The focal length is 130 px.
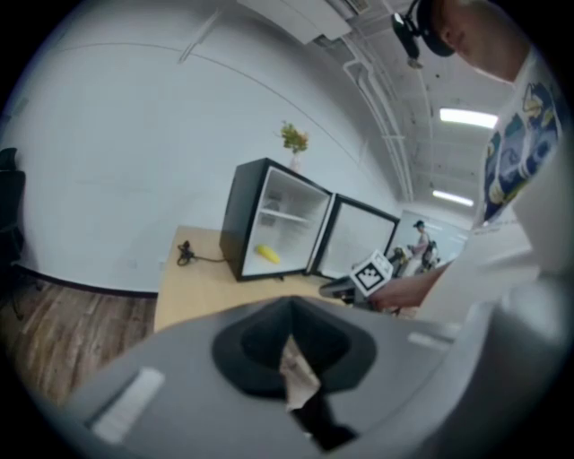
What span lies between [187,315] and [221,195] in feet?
3.02

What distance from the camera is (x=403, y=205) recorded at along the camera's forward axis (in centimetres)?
443.4

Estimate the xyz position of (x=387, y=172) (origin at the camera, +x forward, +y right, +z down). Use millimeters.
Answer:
(3032, 2691, -1556)

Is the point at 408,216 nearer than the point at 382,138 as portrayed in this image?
No

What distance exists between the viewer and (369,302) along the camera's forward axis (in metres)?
0.27

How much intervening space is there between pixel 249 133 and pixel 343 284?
1.24 m

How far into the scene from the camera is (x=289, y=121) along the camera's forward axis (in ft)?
3.71

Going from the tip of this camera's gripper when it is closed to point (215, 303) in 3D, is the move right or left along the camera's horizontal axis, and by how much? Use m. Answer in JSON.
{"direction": "left", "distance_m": 0.238}

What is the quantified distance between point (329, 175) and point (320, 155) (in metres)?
0.30

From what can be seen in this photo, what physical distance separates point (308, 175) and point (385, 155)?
2.87 m

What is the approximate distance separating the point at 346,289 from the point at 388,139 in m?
2.83

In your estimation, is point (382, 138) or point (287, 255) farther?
point (382, 138)

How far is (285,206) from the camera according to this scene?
30.78 inches

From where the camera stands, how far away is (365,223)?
65.6 cm

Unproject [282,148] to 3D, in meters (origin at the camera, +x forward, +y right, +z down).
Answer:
(1.187, -0.048, -0.786)

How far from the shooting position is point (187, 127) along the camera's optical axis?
0.69m

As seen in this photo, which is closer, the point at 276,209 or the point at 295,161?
the point at 295,161

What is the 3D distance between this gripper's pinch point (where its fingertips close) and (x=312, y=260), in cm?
64.3

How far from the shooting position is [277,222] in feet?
2.58

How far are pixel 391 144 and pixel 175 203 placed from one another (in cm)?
326.4

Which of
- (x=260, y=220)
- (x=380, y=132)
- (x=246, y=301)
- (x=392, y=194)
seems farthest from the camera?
(x=392, y=194)

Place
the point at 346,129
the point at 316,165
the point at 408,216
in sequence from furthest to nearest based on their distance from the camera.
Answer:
the point at 408,216 → the point at 346,129 → the point at 316,165

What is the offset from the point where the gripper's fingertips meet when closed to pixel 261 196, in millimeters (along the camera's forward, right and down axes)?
(334, -98, -165)

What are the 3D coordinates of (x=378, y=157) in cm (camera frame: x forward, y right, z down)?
(252.5, 207.4, -165.4)

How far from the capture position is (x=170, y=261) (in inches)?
18.53

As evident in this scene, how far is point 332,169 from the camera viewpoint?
5.528 ft

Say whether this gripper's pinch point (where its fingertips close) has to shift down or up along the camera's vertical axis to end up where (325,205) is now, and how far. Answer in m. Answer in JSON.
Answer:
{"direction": "up", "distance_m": 0.178}
